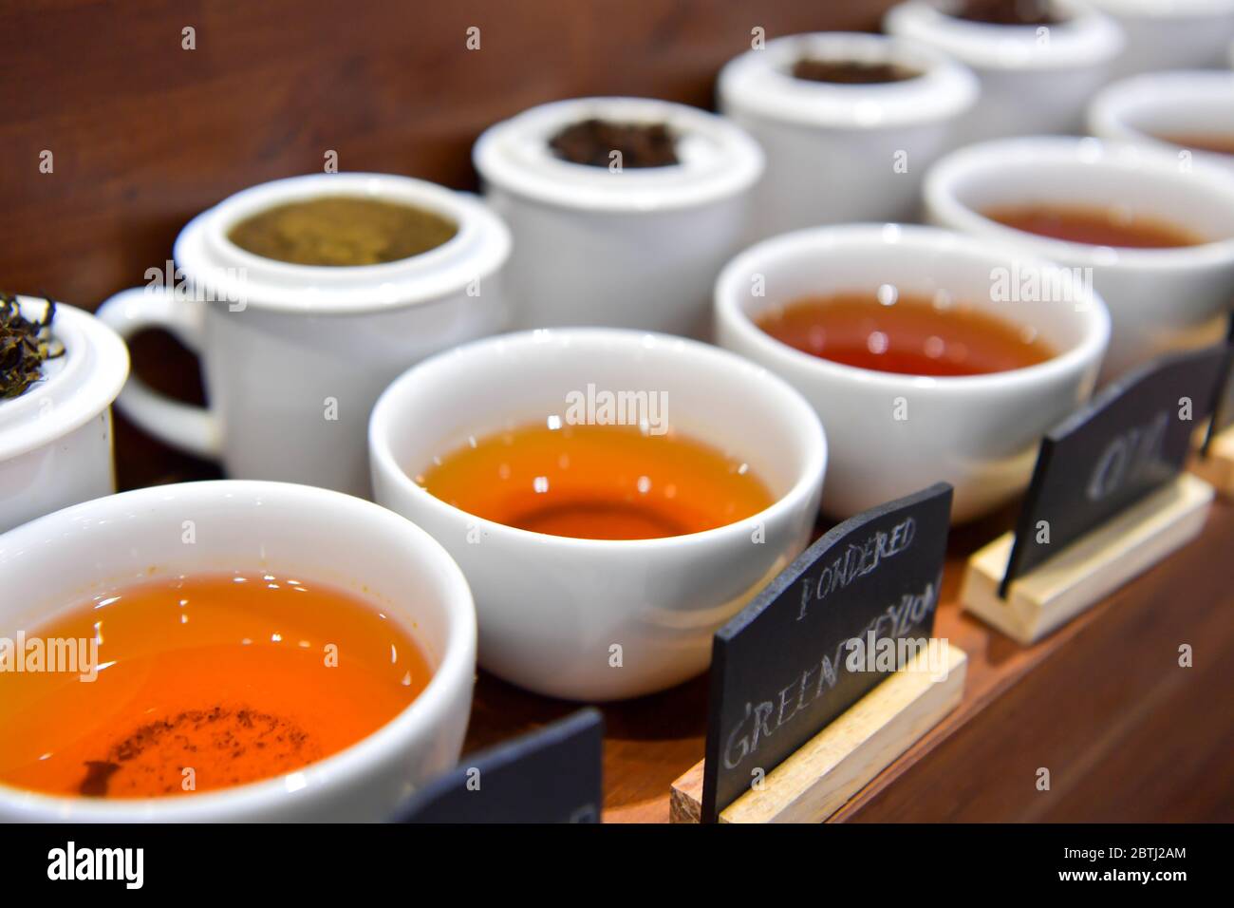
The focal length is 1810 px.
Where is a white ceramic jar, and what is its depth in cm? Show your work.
Pixel: (309, 329)
Edges: (124, 414), (506, 236)
Apparent size = sqrt((506 - 124)^2 + (414 - 236)^2) = 421 px
Real size ≈ 10.0 cm
Distance from the camera = focal length * real size / apparent size = 1810 * 10.0 / 421 = 43.0 cm
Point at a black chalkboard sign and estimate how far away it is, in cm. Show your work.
Pixel: (821, 639)
Edges: (702, 820), (949, 485)
Apparent size = sqrt((949 - 702)^2 + (820 - 485)^2) = 416 px
Real size ≈ 8.8 cm
Distance from the camera = focal length * real size / apparent size = 1810 * 8.8 / 416 = 38.3 cm
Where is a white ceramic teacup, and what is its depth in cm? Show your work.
Pixel: (603, 577)
Edges: (373, 444), (794, 555)
Apparent size = sqrt((794 - 373)^2 + (555 - 444)^2) = 435 px
Real size ≈ 9.6 cm
Distance from the camera = focal length * real size / apparent size = 1810 * 9.6 / 435 = 39.9 cm
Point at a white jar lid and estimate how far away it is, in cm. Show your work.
Pixel: (341, 282)
Edges: (176, 257), (509, 242)
Apparent size = sqrt((509 - 176)^2 + (257 - 242)^2) = 333 px
Real size ≈ 7.9 cm
Distance from the camera = focal length * real size / apparent size = 1810 * 7.9 / 333 = 42.9 cm
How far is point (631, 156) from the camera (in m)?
0.48
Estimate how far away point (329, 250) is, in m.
0.44
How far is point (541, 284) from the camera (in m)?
0.48
